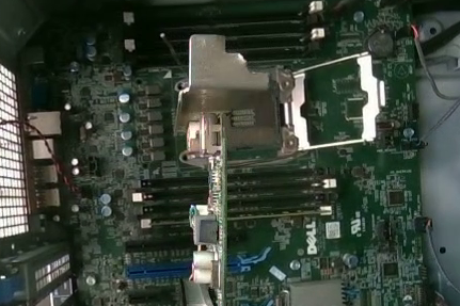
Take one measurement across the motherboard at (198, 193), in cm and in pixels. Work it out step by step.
Real span ≈ 30.2 cm
Edge pixels: (40, 204), (418, 179)
Span in the image = √((418 − 40)² + (204 − 179)²) = 379 px
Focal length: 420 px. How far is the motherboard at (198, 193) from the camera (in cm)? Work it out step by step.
Depth = focal length × real span ÷ span in the image = 420 × 30.2 ÷ 379 = 33.5 cm
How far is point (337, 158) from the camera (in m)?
0.337
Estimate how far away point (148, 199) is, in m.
0.328
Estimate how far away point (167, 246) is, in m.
0.335
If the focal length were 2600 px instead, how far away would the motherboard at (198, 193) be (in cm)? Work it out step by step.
Depth = focal length × real span ÷ span in the image = 2600 × 30.2 ÷ 379 = 207.2 cm
